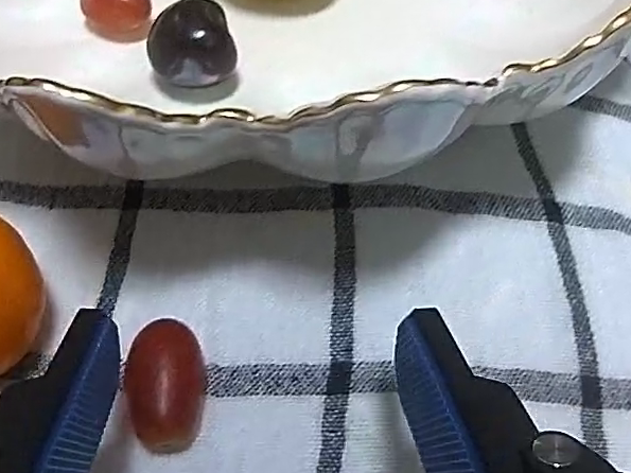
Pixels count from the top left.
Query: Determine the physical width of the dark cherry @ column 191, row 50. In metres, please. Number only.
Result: 0.026
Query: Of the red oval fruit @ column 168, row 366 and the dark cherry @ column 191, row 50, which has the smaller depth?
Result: red oval fruit
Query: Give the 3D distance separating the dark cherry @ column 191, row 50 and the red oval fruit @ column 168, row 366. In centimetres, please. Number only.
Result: 9.2
